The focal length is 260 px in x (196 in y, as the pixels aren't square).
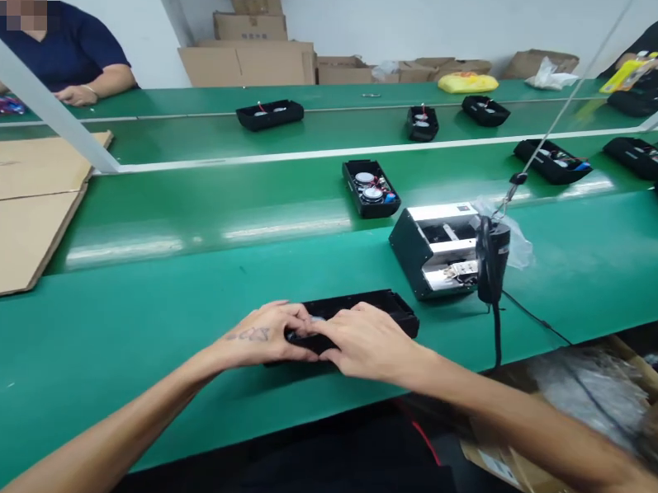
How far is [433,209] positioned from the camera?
0.439m

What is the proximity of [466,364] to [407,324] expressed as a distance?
139 millimetres

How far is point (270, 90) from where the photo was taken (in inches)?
45.11

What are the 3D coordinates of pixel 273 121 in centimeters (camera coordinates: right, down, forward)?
(-19.4, -58.7, 90.1)

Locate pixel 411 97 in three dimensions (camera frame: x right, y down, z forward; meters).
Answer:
(0.379, -0.906, 1.121)

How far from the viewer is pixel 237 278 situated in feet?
1.689

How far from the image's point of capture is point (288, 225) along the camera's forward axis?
24.02 inches

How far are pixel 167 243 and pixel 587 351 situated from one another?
1.273 meters

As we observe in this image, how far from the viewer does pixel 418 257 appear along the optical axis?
1.420 ft

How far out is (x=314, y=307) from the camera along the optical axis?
1.459 feet

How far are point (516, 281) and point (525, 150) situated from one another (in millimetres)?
673

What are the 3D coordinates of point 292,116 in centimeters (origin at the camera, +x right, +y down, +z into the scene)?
(-12.9, -61.6, 90.7)

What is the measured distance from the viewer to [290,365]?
409 mm

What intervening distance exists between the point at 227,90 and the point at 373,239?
1.178 m

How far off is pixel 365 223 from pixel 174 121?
89.7 centimetres

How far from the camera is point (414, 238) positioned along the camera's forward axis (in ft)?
1.424

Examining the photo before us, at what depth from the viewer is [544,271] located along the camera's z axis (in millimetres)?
534

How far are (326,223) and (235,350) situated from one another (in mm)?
397
